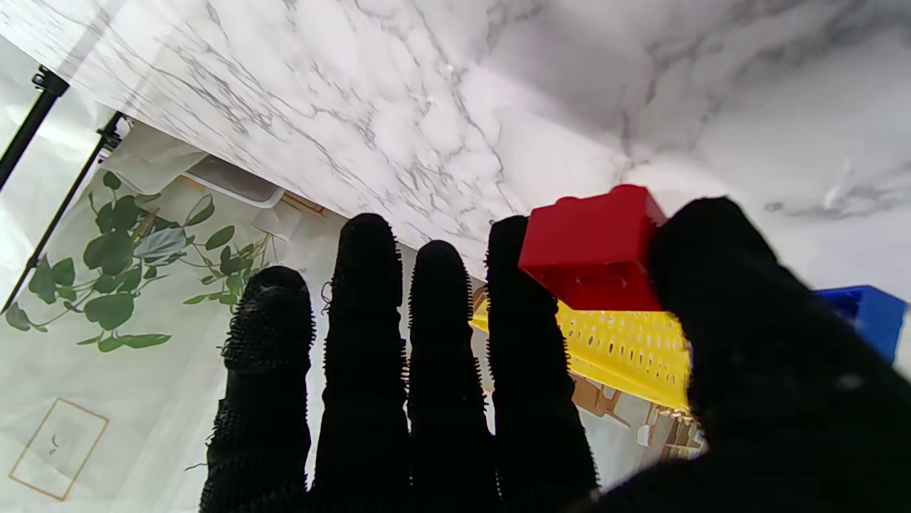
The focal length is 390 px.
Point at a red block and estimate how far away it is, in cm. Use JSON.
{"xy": [589, 234], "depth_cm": 8.5}
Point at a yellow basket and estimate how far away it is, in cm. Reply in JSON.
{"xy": [628, 346], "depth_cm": 24.7}
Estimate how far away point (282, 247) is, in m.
0.727
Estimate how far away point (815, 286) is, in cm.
18.2
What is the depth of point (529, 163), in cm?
19.0
